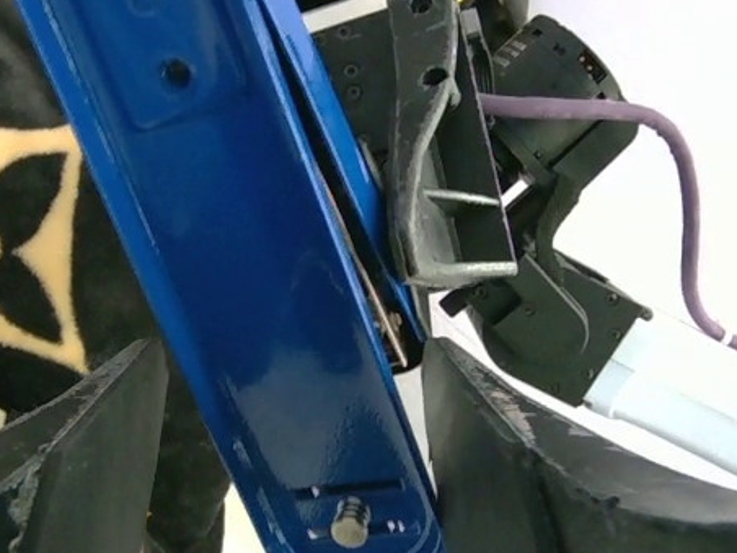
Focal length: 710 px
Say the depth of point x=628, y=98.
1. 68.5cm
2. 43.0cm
1
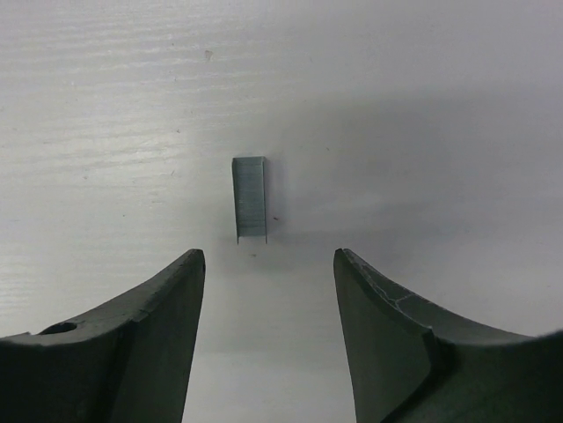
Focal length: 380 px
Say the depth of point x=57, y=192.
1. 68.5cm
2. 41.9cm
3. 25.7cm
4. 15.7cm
4
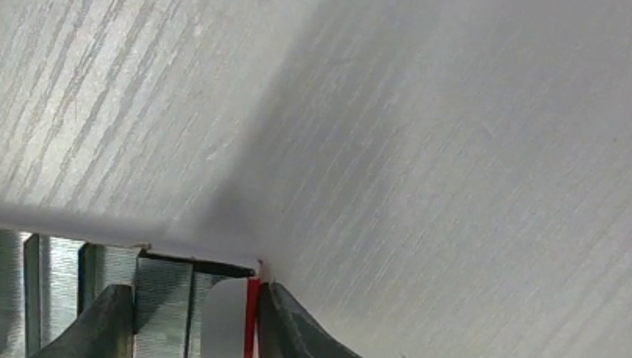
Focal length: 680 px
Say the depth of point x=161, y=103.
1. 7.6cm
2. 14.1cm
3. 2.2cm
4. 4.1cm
2
